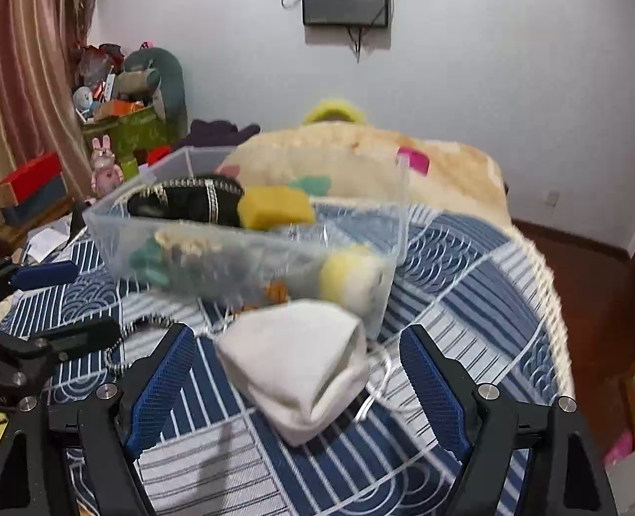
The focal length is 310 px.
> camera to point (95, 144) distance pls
86.4 cm
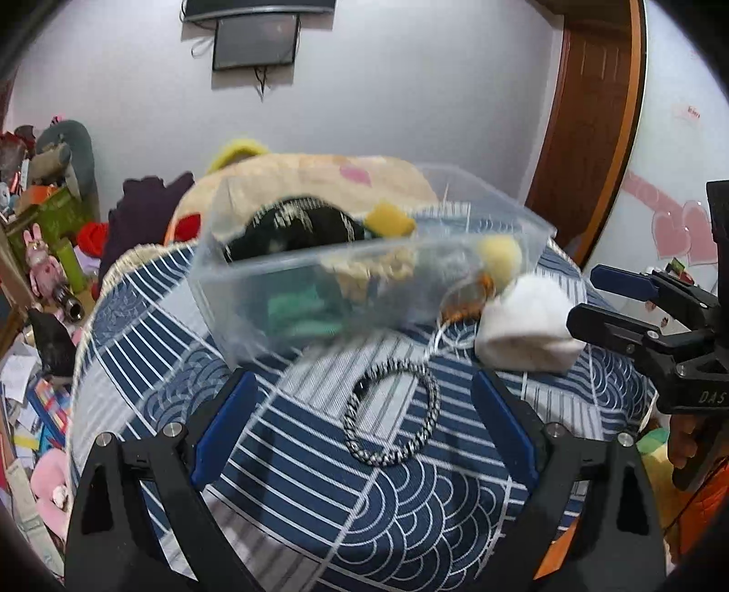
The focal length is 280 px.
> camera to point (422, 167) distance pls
28.6 cm
